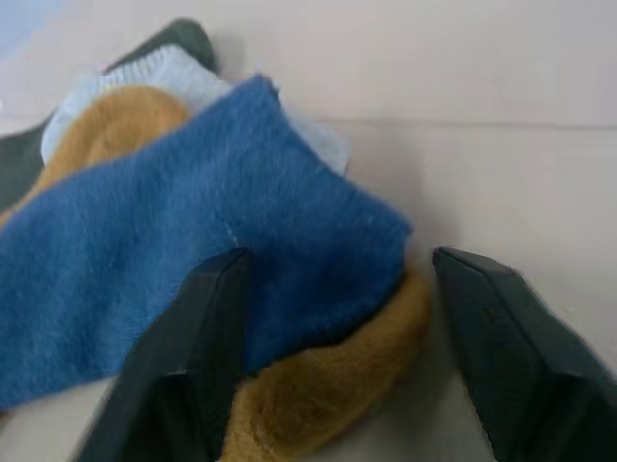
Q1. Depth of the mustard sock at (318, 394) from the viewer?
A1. approx. 8.1 centimetres

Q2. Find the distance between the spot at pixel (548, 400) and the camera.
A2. approx. 6.0 centimetres

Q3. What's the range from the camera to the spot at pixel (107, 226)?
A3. approx. 11.0 centimetres

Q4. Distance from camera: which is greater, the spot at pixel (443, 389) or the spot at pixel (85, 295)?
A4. the spot at pixel (85, 295)

